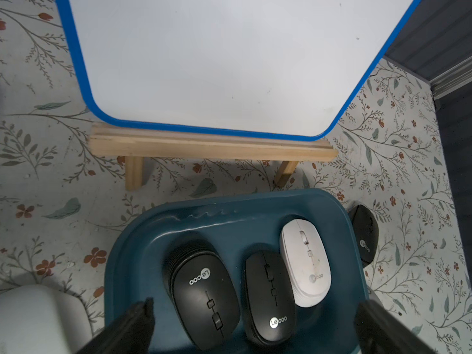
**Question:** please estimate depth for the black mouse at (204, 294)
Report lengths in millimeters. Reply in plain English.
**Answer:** The black mouse at (204, 294) sits about 205 mm away.

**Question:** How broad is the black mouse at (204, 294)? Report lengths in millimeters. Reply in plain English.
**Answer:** About 56 mm, judging by the image.

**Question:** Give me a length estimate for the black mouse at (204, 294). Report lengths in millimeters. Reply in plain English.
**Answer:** It measures roughly 96 mm.

